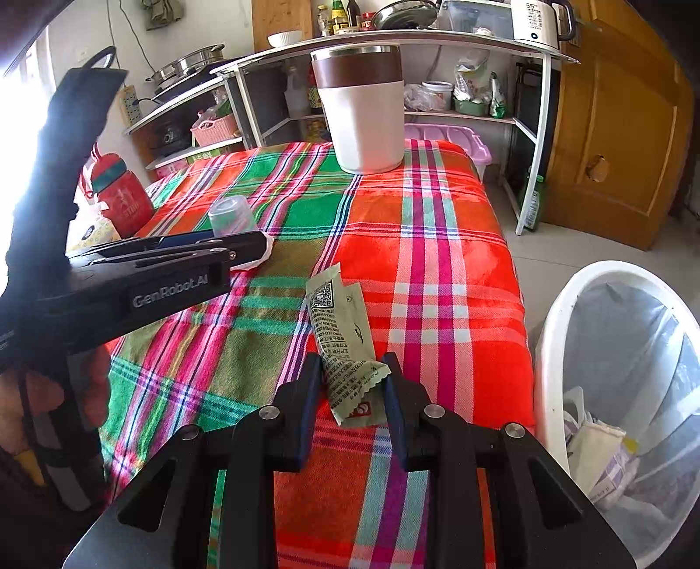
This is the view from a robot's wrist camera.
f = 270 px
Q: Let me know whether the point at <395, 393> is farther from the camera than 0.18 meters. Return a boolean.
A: False
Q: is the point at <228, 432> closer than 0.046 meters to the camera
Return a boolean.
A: False
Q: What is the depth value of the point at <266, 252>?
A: About 0.180 meters
